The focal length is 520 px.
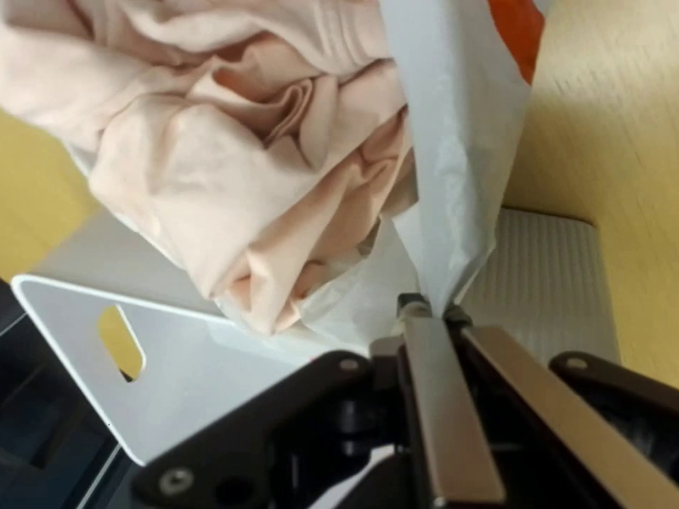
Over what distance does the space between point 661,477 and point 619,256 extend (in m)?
0.34

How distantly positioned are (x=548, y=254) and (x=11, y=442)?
3550mm

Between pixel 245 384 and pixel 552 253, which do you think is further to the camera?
pixel 245 384

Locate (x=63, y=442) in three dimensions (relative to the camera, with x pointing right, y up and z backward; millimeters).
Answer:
(-1724, -1177, -3211)

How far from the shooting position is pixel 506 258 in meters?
0.33

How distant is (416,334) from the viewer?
0.13 meters

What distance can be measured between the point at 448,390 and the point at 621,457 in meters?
0.03

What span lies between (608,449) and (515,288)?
23.7 cm

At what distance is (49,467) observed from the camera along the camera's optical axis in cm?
313.9

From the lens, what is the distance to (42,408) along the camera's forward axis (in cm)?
314.1

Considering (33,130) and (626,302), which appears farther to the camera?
(33,130)

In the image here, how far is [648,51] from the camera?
0.28 metres

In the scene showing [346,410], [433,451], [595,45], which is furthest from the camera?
[595,45]

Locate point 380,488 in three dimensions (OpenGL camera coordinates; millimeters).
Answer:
(7, -38, -84)

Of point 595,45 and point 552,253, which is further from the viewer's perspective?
point 552,253

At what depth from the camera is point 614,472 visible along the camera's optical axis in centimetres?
7.8

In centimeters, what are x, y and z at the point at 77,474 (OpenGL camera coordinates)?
(-164.7, -138.5, -323.3)

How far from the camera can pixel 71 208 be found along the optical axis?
1.767 ft

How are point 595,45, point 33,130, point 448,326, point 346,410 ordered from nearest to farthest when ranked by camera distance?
point 346,410 < point 448,326 < point 595,45 < point 33,130

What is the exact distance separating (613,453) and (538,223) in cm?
29.6

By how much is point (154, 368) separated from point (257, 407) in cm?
46.7

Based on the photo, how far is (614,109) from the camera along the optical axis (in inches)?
12.10

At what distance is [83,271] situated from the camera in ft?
1.10
